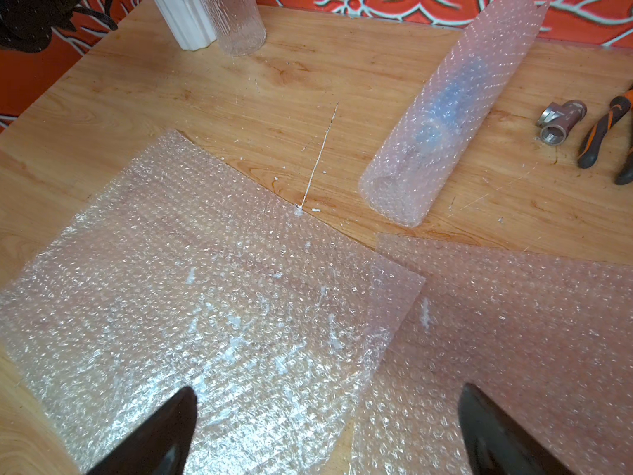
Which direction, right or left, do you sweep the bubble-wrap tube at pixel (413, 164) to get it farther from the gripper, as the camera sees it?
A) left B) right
B

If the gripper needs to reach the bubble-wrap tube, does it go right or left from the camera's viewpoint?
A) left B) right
B

